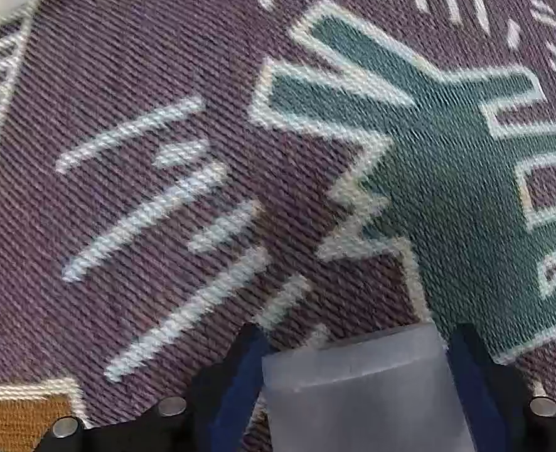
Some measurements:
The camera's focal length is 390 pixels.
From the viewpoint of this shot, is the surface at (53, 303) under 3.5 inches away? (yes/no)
no

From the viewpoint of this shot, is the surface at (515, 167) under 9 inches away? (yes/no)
yes

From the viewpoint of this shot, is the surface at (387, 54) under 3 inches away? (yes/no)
no

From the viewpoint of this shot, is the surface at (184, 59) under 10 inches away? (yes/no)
yes

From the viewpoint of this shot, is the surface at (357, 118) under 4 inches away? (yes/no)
no

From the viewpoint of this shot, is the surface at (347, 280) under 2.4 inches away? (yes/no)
no

